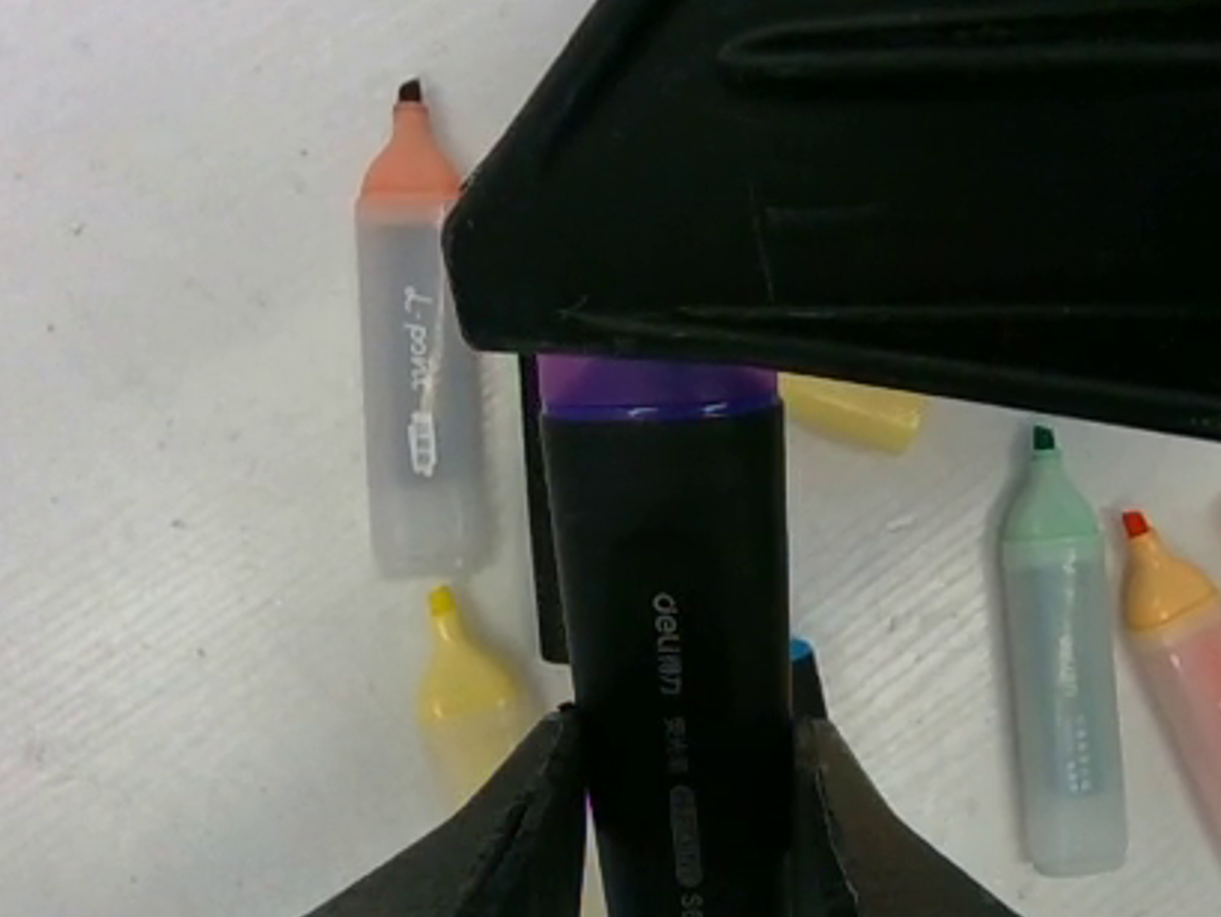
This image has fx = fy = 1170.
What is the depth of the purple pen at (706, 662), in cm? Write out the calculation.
Real size ~ 2.5 cm
Opposite edges: (574, 667), (788, 660)
Size in the image = sqrt((788 - 574)**2 + (667 - 660)**2) = 214 px
Depth = focal length * real size / size in the image = 1170 * 2.5 / 214 = 13.7 cm
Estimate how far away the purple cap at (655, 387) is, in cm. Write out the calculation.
Real size ~ 2.5 cm
Opposite edges: (540, 387), (775, 387)
Size in the image = 775 - 540 = 235 px
Depth = focal length * real size / size in the image = 1170 * 2.5 / 235 = 12.4 cm
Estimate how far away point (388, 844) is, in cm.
25.0
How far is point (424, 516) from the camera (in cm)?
23.8
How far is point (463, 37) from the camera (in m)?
0.249
